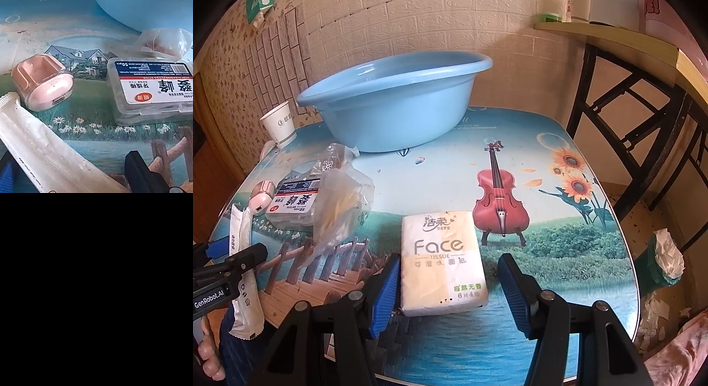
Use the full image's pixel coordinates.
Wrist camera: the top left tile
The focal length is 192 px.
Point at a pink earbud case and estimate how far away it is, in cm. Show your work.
Pixel: (42, 86)
Edge pixels: (19, 95), (64, 66)
Size in pixels = √((64 − 19)² + (95 − 66)²) = 54 px
Physical size ≈ 3.9 cm
Depth = focal length × physical size ÷ size in pixels = 192 × 3.9 ÷ 54 = 13.9 cm
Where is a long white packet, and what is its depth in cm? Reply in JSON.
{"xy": [60, 168], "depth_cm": 11.5}
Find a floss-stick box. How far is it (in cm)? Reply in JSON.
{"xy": [154, 92], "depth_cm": 12.9}
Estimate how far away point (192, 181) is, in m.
0.11
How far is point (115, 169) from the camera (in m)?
0.12
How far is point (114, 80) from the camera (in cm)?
14.0
